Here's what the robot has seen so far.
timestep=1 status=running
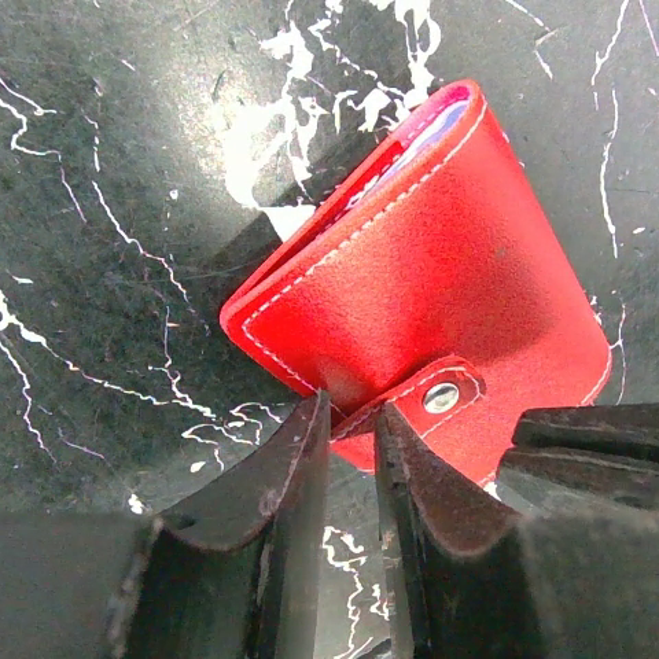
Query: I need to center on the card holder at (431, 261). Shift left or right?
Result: I'm going with right.
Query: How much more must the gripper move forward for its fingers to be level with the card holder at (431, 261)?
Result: Approximately 1.5 cm.
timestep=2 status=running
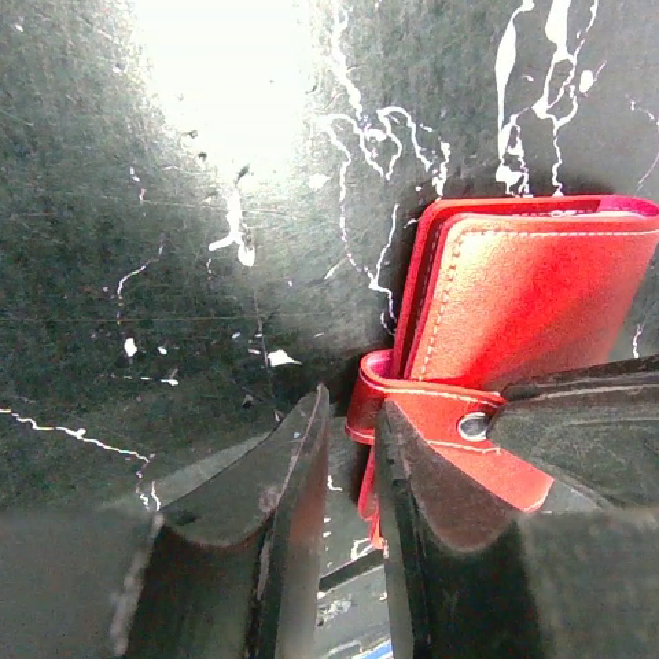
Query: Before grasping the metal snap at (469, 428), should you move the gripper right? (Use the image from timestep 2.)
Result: yes
